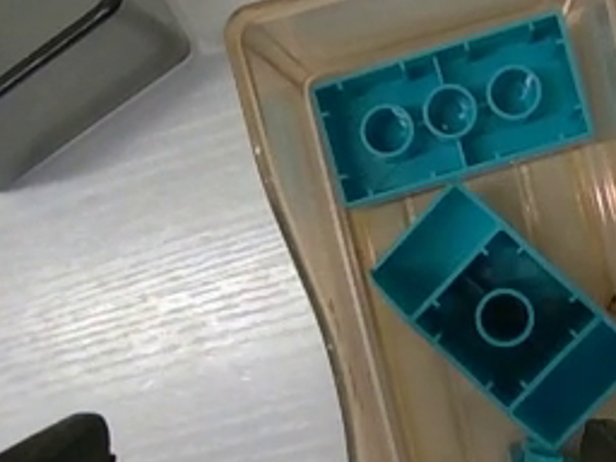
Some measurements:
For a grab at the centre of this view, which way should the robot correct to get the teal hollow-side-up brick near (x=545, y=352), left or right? right
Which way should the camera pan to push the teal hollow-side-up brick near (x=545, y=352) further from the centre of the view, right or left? left
